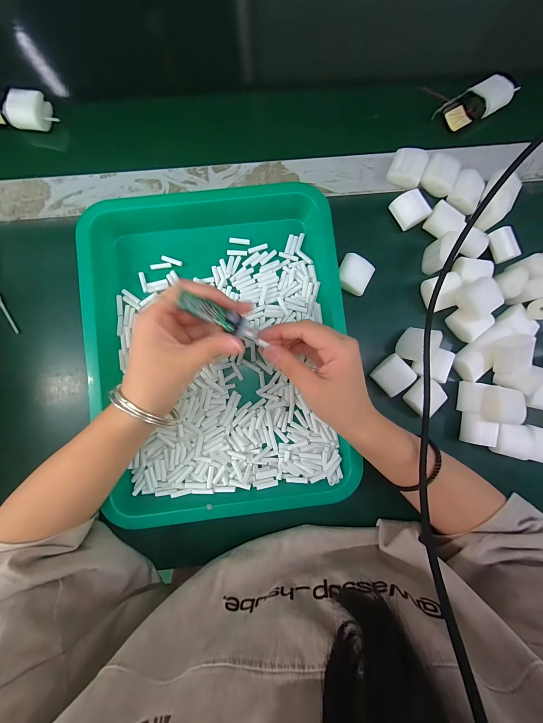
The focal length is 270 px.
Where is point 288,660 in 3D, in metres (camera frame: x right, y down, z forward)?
(0.011, 0.203, 0.185)

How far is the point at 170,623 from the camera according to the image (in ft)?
0.686

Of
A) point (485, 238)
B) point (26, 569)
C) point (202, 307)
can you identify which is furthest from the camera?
point (485, 238)

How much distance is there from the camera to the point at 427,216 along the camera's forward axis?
30.6cm

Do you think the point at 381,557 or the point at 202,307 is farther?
the point at 381,557

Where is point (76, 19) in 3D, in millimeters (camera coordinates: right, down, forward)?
(-484, -852, 678)

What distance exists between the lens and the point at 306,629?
0.656 ft

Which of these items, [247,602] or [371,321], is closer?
[247,602]

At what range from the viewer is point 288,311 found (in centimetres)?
30.1

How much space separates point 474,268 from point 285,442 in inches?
10.94

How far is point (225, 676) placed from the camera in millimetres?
175

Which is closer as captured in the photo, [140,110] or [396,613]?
[396,613]

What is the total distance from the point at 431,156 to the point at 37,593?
541 millimetres

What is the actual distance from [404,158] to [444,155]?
4.5cm

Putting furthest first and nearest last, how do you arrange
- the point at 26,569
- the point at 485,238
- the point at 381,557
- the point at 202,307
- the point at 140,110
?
the point at 140,110 > the point at 485,238 > the point at 381,557 > the point at 26,569 > the point at 202,307

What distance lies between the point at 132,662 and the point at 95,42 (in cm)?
123.6

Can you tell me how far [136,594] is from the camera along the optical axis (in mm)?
263

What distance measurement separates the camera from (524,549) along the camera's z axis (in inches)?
8.61

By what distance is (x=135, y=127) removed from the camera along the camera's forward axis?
0.399m

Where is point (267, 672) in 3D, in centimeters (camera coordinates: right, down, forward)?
(-0.3, 20.6, 18.1)

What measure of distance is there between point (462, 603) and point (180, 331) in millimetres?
290

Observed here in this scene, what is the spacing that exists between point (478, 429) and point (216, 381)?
0.284m

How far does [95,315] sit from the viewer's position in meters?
0.275
